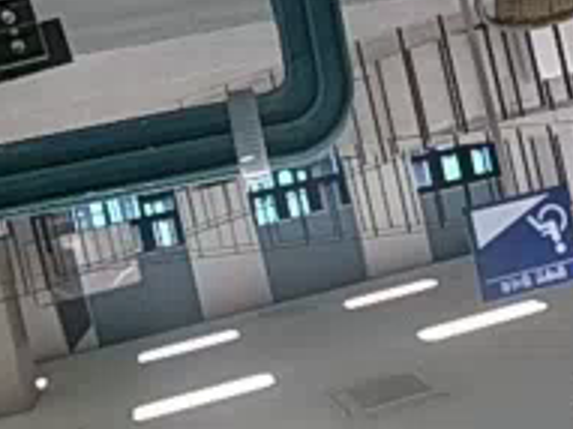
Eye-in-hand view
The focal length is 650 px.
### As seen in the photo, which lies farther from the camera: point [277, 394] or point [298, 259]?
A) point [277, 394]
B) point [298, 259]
B

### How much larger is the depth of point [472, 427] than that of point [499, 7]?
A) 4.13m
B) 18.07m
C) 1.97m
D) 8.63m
C

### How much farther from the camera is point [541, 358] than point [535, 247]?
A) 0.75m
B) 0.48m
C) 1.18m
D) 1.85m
A

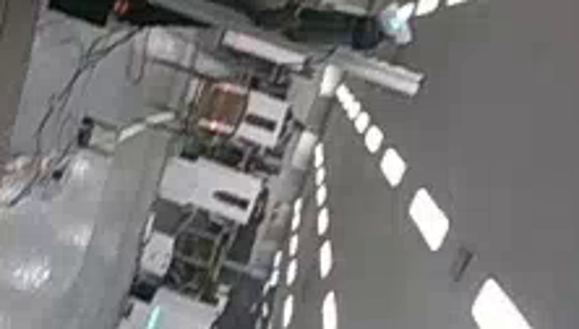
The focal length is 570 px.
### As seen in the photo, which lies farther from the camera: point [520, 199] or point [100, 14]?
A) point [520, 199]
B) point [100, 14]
A

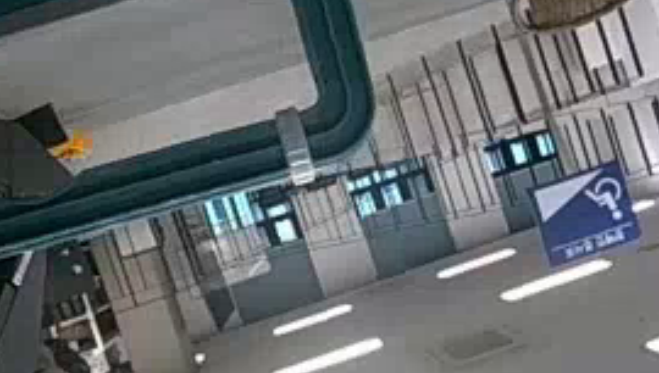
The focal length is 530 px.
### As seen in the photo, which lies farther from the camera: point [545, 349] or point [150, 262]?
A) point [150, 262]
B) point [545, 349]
A

